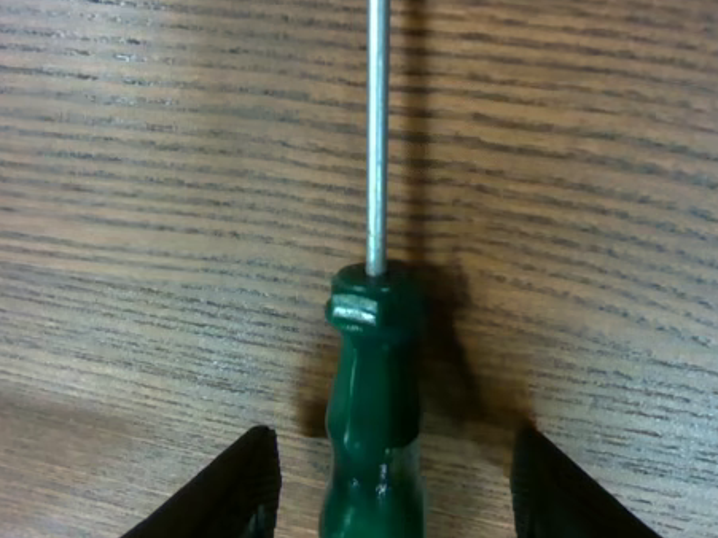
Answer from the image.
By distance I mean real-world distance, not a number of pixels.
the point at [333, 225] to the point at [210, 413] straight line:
5.0 centimetres
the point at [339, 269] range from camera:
8.3 centimetres
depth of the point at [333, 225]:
8.8 centimetres
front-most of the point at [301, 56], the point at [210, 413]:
the point at [301, 56]
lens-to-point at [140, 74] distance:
8.6 centimetres
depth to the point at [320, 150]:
8.4 centimetres
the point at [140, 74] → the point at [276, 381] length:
5.9 centimetres
